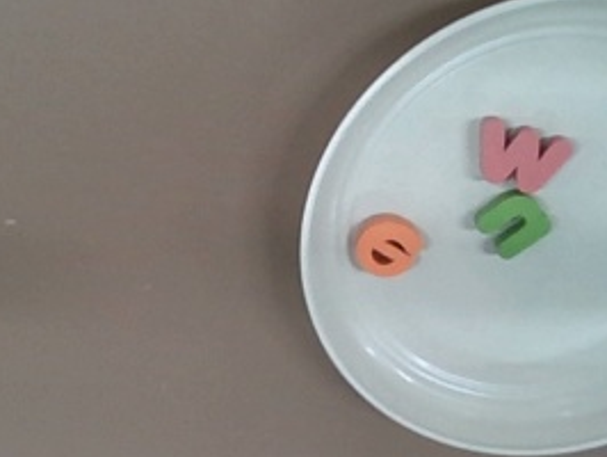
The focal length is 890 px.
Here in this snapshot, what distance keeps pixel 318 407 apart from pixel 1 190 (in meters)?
0.175

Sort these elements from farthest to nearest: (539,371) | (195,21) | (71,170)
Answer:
(539,371) > (71,170) > (195,21)

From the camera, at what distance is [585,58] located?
0.340 m

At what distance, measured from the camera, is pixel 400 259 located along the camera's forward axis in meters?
0.370

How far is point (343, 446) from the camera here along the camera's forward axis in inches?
16.72

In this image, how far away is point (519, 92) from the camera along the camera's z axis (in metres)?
0.348

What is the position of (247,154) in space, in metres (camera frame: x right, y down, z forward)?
(-0.023, -0.030, 0.365)

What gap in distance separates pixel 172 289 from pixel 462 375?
0.136 m

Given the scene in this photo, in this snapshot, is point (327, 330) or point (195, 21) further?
point (327, 330)

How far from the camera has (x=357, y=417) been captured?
0.418 m

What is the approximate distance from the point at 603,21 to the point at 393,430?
0.203 m

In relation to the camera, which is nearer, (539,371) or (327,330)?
(327,330)

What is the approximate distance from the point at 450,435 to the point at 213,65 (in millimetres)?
191

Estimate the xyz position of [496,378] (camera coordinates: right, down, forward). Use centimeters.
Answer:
(8.7, 6.8, 39.9)

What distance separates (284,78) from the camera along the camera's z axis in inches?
13.89

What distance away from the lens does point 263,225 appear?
378mm

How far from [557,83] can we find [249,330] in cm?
16.5

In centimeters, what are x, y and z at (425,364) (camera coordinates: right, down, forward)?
(5.4, 6.1, 39.4)

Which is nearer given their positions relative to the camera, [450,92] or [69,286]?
[450,92]

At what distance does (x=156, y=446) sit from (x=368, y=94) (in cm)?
20.8

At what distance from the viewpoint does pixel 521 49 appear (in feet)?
1.106

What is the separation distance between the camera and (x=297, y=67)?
1.151 feet

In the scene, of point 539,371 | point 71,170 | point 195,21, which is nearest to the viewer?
point 195,21
